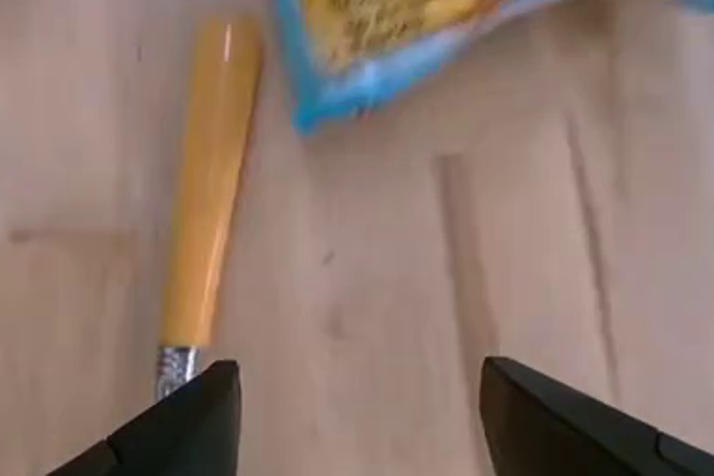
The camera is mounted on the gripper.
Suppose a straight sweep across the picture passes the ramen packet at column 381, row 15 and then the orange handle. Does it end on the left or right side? Left
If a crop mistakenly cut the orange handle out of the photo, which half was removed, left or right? Left
